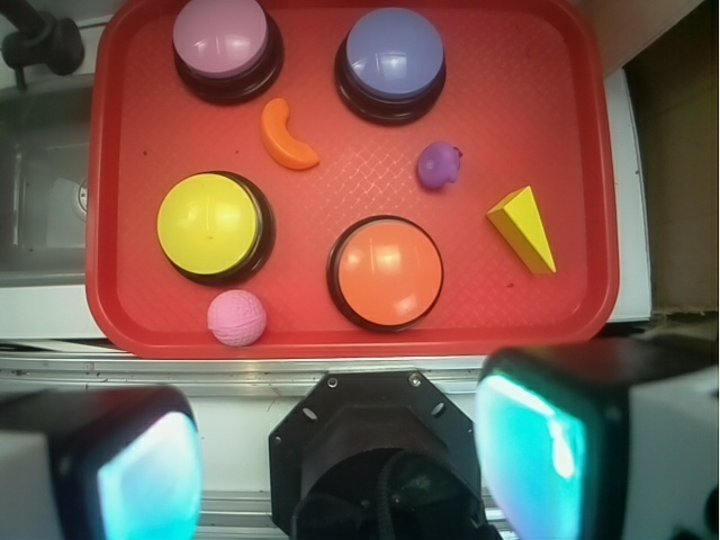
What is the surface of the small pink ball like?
It is covered in a bumpy, grooved texture.

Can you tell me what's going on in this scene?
A red tray holds four round, dome-topped buttons in different colours, along with a few small toy-like objects. A sink and tap are partly visible at the left, and dark gripper parts with glowing bluish-green surfaces reach in from the bottom.

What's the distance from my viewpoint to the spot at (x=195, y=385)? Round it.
Roughly 0.28 m.

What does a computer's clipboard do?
It temporarily holds something you've copied or cut so you can paste it elsewhere.

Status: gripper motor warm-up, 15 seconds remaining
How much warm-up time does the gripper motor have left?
15 seconds

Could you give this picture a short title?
Buttons and Toys on a Tray

